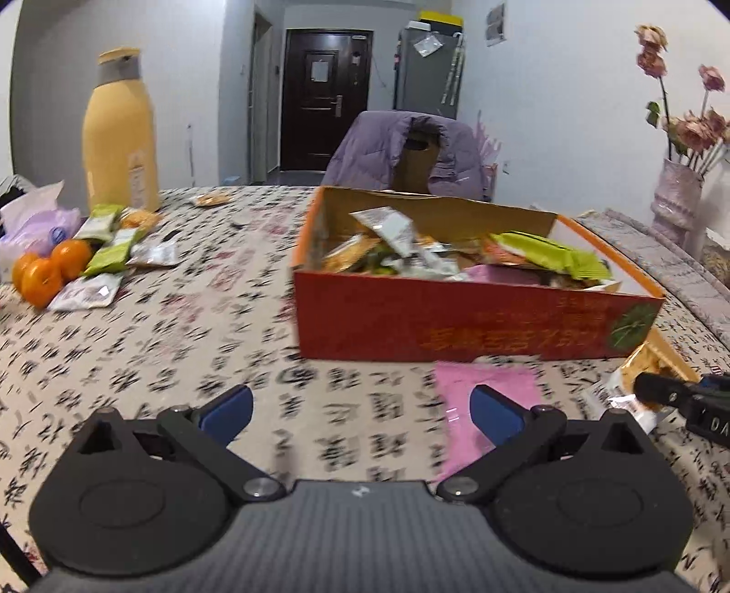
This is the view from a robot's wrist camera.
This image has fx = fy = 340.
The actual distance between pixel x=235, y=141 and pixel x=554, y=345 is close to three hundred fifteen centimetres.
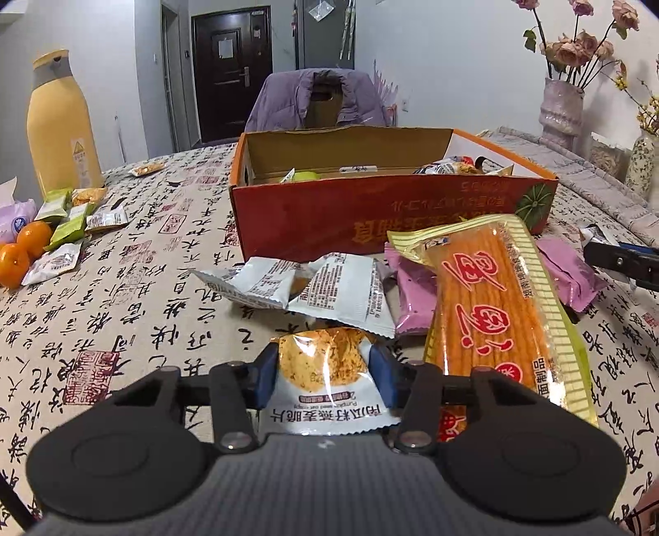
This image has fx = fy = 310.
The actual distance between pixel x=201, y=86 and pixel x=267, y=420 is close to four hundred eighty centimetres.
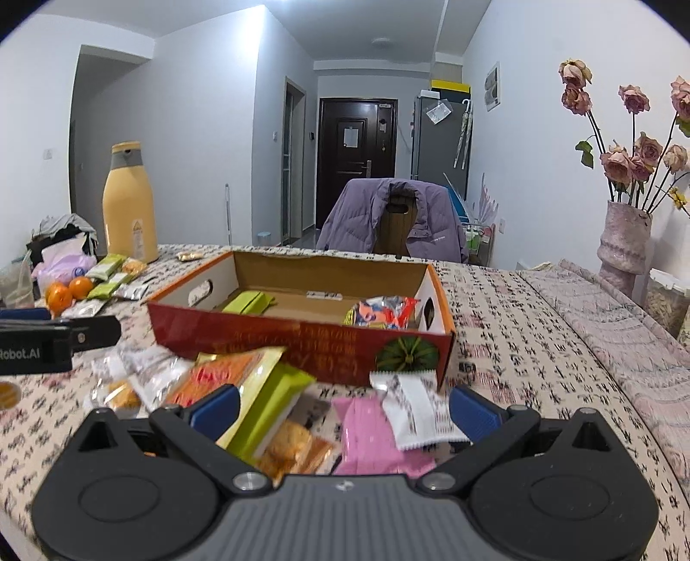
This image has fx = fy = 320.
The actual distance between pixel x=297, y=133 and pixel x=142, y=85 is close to two hundred six centimetres.
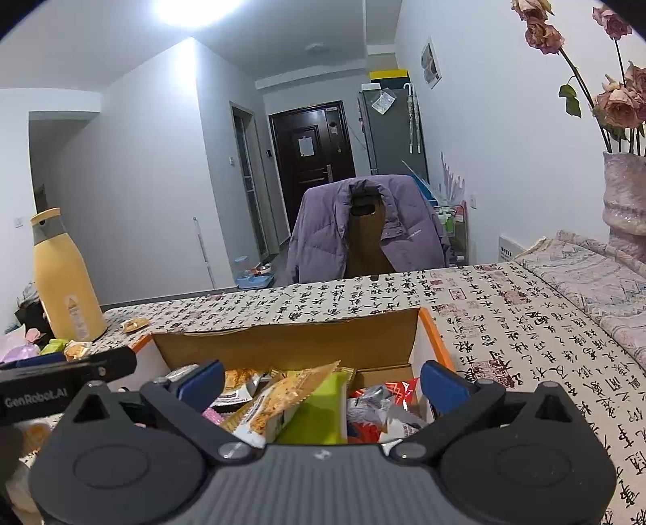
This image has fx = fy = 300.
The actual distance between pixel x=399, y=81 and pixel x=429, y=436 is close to three hundred nineteen centimetres.
